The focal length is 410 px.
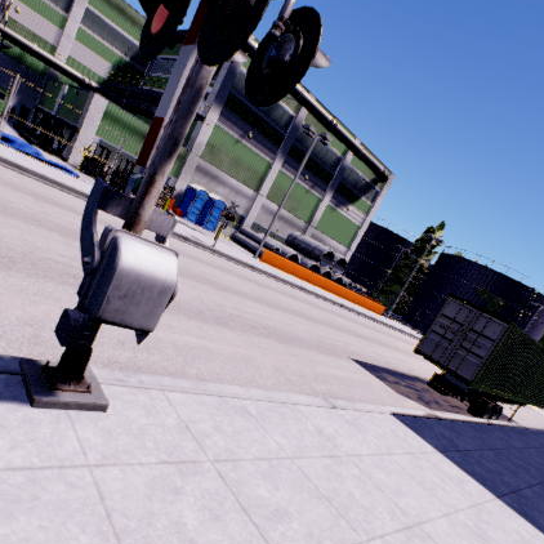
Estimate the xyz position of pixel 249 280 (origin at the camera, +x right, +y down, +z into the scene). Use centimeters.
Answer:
(-113, 52, 2053)

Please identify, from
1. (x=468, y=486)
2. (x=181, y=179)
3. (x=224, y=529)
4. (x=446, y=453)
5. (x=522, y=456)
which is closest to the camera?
(x=224, y=529)

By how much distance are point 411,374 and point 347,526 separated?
15077mm

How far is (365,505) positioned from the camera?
4574 millimetres

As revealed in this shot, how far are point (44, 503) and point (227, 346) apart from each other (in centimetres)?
617

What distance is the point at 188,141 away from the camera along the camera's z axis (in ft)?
119

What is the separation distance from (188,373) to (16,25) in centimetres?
4499

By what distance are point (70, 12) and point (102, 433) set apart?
4782 cm

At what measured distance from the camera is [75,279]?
26.3 feet

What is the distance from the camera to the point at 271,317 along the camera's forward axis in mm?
14188

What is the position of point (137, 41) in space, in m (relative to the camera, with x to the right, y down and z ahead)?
(-13.69, -22.91, 45.02)

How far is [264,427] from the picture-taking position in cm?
526

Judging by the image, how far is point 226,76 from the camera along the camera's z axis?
3468cm

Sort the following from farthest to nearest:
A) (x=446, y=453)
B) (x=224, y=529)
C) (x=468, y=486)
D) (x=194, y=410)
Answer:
1. (x=446, y=453)
2. (x=468, y=486)
3. (x=194, y=410)
4. (x=224, y=529)

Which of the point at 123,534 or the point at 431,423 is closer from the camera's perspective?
the point at 123,534

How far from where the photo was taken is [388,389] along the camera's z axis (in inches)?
494

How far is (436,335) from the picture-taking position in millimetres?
14201

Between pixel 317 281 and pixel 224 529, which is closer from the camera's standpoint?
pixel 224 529

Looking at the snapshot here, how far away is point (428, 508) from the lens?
5.32 m

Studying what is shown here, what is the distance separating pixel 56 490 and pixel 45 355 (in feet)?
8.26

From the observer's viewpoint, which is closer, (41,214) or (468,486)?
(468,486)

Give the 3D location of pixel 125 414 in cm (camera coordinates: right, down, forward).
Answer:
(-148, 145, 401)

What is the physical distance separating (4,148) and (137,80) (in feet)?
101
